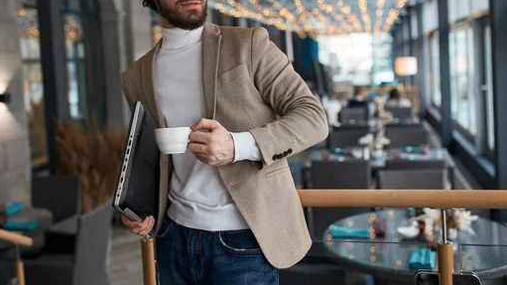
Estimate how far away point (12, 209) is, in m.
4.469
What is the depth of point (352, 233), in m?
3.287
